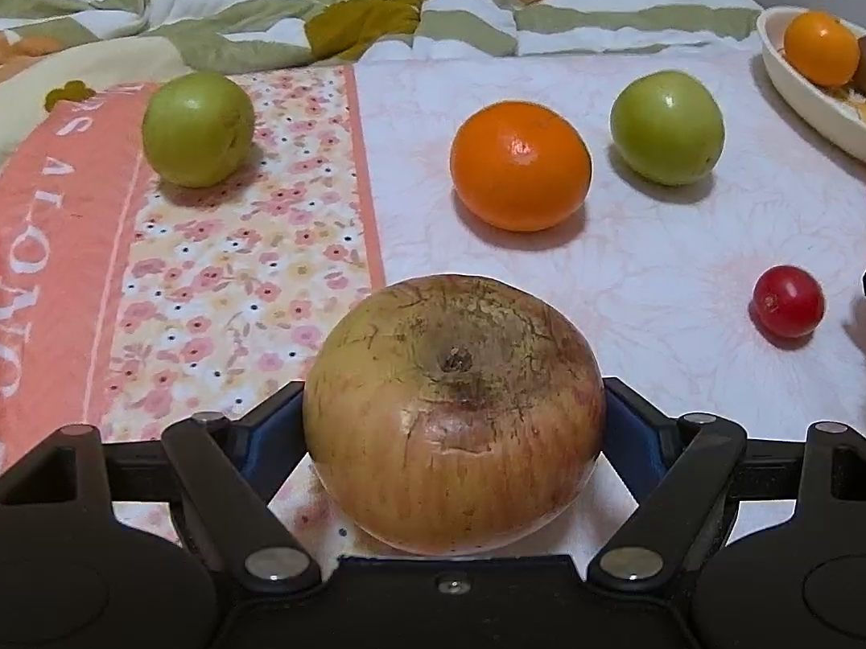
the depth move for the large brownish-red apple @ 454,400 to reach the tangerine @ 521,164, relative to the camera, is farther
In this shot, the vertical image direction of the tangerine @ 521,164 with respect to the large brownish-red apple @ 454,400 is up.
